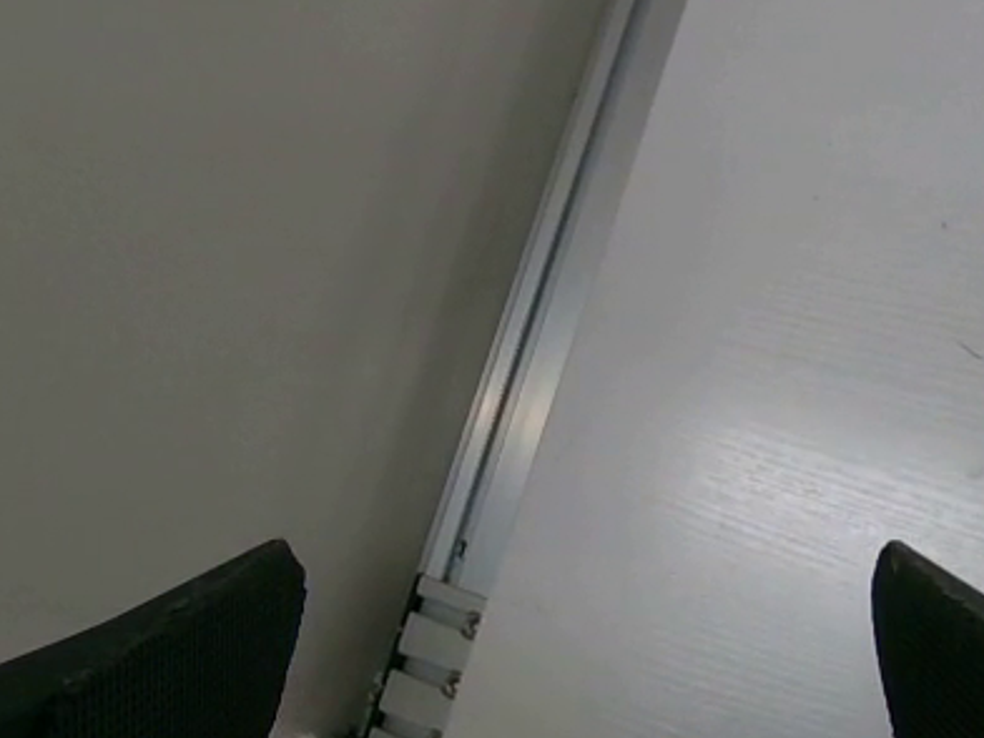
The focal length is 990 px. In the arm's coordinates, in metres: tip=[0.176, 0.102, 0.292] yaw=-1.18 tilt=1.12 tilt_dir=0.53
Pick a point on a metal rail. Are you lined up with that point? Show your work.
Metal rail: pixel (545, 335)
Where the gripper would land if lowered straight down: (799, 622)
Gap right in the picture ~ -0.120 m
Gap up in the picture ~ 0.140 m
Picture right, in the arm's axes = (cos(yaw), sin(yaw)) = (cos(-1.18), sin(-1.18)) = (0.381, -0.925)
Picture up, in the arm's axes = (-sin(yaw), cos(yaw)) = (0.925, 0.381)
Move = gap right * picture right + gap up * picture up = -0.120 * (0.381, -0.925) + 0.140 * (0.925, 0.381) = (0.084, 0.164) m
Target = tip + move = (0.176, 0.102) + (0.084, 0.164) = (0.260, 0.266) m
Length of the move = sqrt(0.084**2 + 0.164**2) = 0.184 m
Lined up (within 0.02 m)? 0.184 >= 0.02, so no
